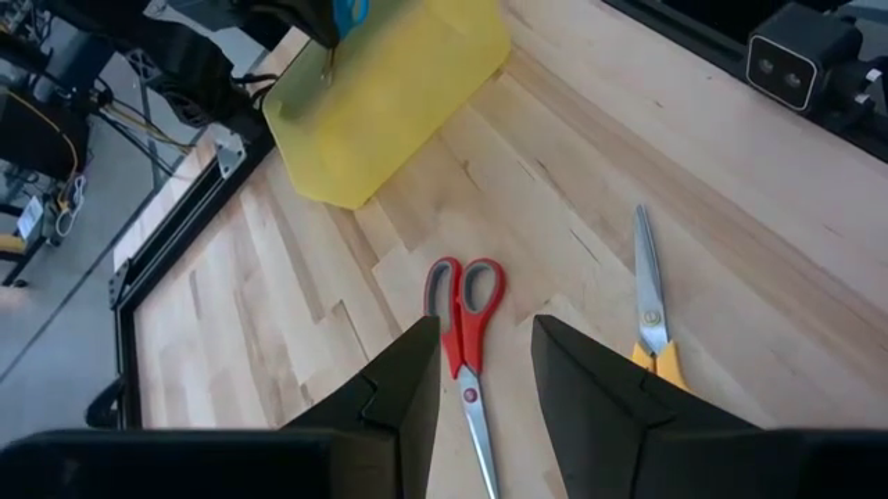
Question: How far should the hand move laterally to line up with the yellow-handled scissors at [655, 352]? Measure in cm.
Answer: right 11.9 cm

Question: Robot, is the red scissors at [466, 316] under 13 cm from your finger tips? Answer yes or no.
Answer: no

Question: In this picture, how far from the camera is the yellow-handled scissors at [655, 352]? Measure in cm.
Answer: 27.9 cm

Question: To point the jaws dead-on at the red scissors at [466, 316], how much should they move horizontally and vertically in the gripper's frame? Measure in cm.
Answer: right 0.4 cm; down 11.4 cm

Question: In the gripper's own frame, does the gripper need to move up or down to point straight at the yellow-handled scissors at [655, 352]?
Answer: down

